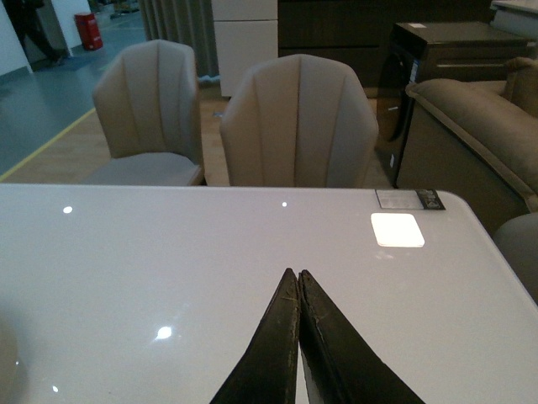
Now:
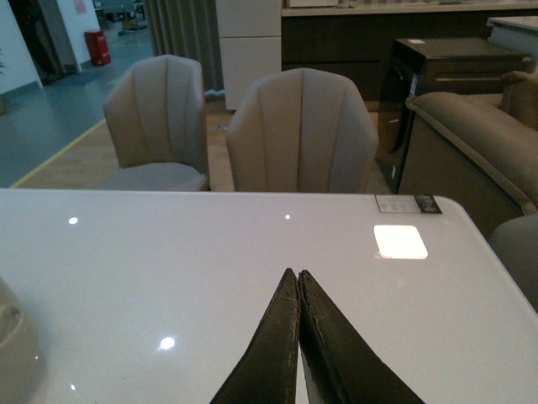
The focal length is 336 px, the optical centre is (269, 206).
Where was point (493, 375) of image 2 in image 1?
[500, 384]
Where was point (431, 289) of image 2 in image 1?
[434, 290]
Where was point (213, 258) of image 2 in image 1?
[206, 258]
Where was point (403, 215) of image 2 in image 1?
[404, 211]
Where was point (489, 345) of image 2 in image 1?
[495, 351]
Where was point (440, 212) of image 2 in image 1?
[443, 208]
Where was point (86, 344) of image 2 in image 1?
[72, 352]
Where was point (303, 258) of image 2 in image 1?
[302, 256]
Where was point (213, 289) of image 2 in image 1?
[206, 291]
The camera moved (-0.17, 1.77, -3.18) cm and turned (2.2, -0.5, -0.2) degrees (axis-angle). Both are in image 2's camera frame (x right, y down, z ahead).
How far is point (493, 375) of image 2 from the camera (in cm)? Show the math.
Same point in image 1: (500, 384)
Lens distortion: small
Without the rotation = (500, 384) rotated by (-2.2, 0.5, 0.2) degrees = (509, 403)
Disparity in y = 403 - 375 = 28 px
Pixels from centre = 403 - 206 = 197 px
Depth = (focal length * move down - pixels from centre * move ahead) / disparity = (336 * 1.77 - 197 * (-3.18)) / 28 = (594.72 - (-626.46)) / 28 = 1221.18 / 28 = 43.6 cm
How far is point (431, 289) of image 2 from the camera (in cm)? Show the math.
Same point in image 1: (434, 290)
Lens distortion: small
Without the rotation = (434, 290) rotated by (-2.2, 0.5, 0.2) degrees = (439, 305)
Disparity in y = 305 - 289 = 16 px
Pixels from centre = 305 - 206 = 99 px
Depth = (focal length * move down - pixels from centre * move ahead) / disparity = (336 * 1.77 - 99 * (-3.18)) / 16 = (594.72 - (-314.82)) / 16 = 909.54 / 16 = 56.8 cm
